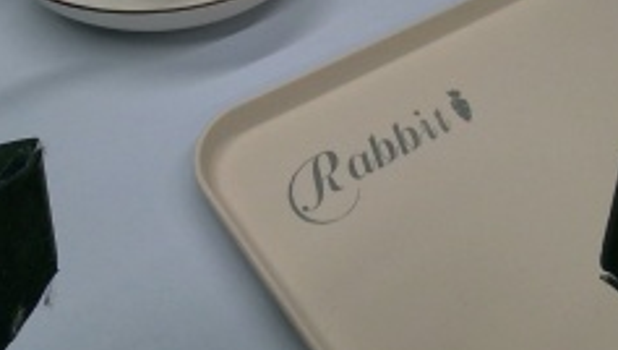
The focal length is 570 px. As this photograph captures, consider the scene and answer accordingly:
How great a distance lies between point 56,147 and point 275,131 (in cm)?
9.9

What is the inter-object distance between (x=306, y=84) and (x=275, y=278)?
0.095 metres

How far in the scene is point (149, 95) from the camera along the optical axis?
271 mm

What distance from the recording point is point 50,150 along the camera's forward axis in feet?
0.820

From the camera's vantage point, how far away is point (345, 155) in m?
0.246

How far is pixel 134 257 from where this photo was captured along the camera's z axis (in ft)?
0.714

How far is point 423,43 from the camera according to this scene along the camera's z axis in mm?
288

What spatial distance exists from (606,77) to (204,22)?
0.645ft

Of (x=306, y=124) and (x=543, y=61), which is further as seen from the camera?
(x=543, y=61)

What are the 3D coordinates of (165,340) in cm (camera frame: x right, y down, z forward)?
(-5.0, 5.8, 19.8)

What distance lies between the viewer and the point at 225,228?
226mm

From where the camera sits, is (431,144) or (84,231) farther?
(431,144)

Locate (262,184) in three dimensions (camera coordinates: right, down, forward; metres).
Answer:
(-0.020, 0.004, 0.236)

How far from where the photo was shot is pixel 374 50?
10.81 inches

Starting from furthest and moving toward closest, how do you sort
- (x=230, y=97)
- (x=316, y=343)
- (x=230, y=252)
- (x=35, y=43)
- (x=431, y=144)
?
(x=35, y=43) → (x=230, y=97) → (x=431, y=144) → (x=230, y=252) → (x=316, y=343)

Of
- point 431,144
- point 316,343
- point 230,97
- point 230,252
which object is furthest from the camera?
point 230,97

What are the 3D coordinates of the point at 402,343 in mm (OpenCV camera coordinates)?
(32, 58, 198)

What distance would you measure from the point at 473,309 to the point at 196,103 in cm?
15.3

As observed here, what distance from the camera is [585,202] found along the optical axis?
0.233 metres

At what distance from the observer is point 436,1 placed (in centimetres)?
31.7

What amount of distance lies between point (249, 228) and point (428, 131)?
0.092 m

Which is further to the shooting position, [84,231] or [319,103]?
[319,103]

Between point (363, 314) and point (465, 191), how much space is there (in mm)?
70
